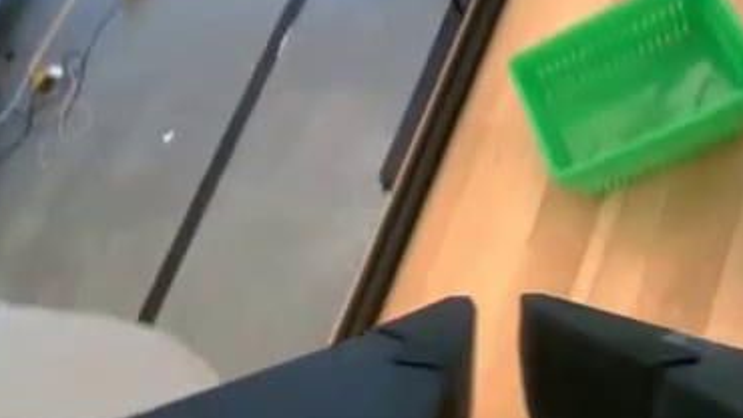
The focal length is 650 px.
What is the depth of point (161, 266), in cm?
216.4
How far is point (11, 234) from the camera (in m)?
2.585
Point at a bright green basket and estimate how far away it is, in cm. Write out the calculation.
Position in the image: (645, 75)
Endpoints: (605, 9), (679, 158)
Apparent size = sqrt((679 - 605)^2 + (158 - 9)^2) = 166 px
Real size: about 12.6 cm
Depth = focal length * real size / apparent size = 650 * 12.6 / 166 = 49.3 cm
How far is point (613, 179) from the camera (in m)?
0.474
